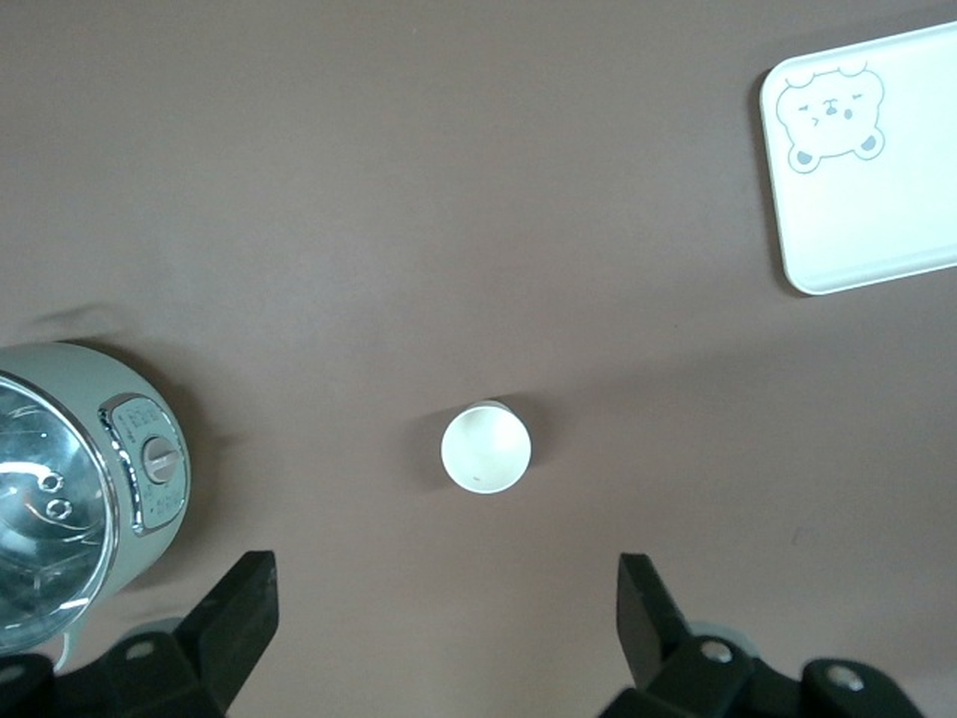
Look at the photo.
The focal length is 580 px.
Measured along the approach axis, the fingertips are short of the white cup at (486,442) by 0.35 metres.
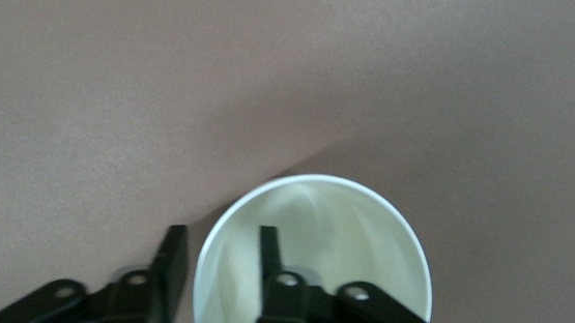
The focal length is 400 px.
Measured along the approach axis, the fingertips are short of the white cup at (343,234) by 0.04 metres.
